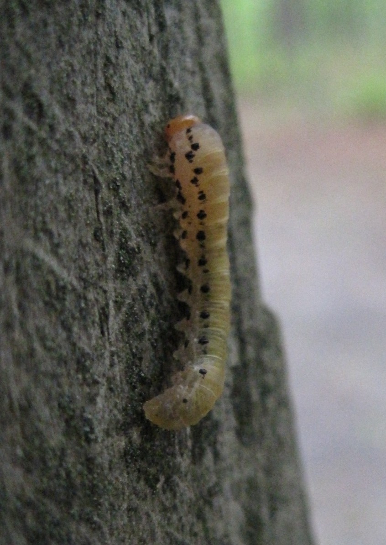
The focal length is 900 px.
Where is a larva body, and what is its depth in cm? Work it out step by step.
Position in the image: (200, 269)
Edge pixels: (194, 423), (200, 123)
Size in the image = sqrt((200 - 194)**2 + (423 - 123)**2) = 300 px
Real size ~ 2.1 cm
Depth = focal length * real size / size in the image = 900 * 2.1 / 300 = 6.3 cm
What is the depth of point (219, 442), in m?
0.067
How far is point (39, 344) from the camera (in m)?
0.051
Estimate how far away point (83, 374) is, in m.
0.053
